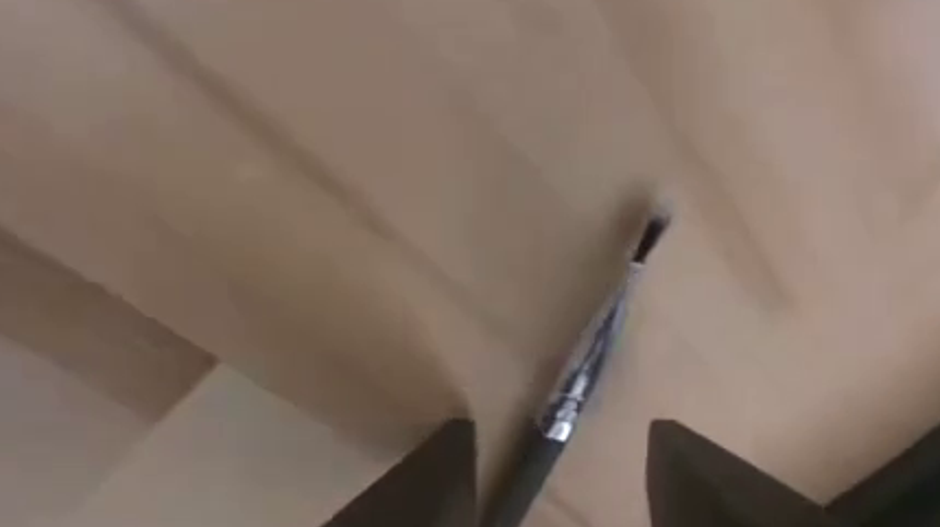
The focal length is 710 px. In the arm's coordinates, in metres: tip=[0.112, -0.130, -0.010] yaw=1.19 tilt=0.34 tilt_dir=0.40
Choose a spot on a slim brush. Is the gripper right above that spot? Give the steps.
Slim brush: pixel (578, 379)
Going straight down, the gripper lands at: (547, 403)
Error right in the picture ≈ 0.006 m
Error up in the picture ≈ 0.004 m
Picture right, in the arm's axes = (cos(yaw), sin(yaw)) = (cos(1.19), sin(1.19)) = (0.372, 0.928)
Picture up, in the arm's axes = (-sin(yaw), cos(yaw)) = (-0.928, 0.372)
Move = error right * picture right + error up * picture up = 0.006 * (0.372, 0.928) + 0.004 * (-0.928, 0.372) = (-0.001, 0.007) m
Goal = tip + move = (0.112, -0.130) + (-0.001, 0.007) = (0.111, -0.123) m
Distance to move = sqrt((-0.001)^2 + 0.007^2) = 0.007 m
Lined up (within 0.02 m)? 0.007 < 0.02, so yes
